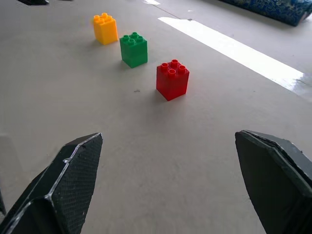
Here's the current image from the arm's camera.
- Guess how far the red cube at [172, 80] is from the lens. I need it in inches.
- ~8.5 inches
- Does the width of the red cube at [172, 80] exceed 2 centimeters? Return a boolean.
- true
